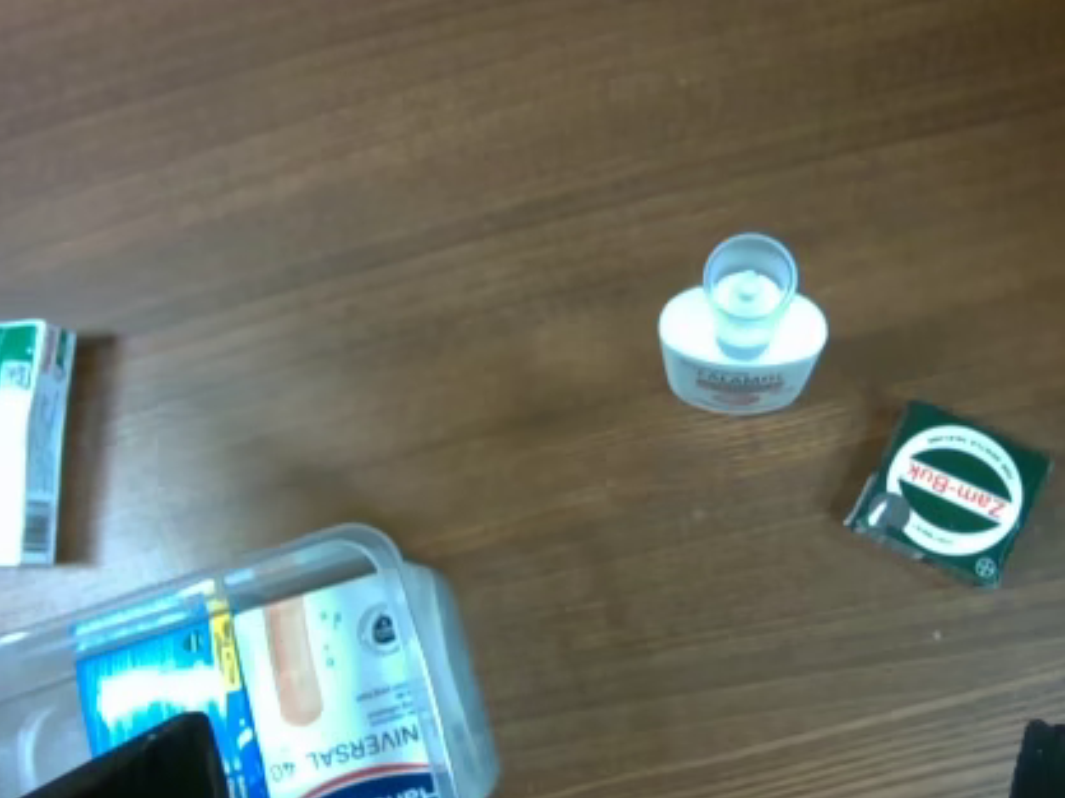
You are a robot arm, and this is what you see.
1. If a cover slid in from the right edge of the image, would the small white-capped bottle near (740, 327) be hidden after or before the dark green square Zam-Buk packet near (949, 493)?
after
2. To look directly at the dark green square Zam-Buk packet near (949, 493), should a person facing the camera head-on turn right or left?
left
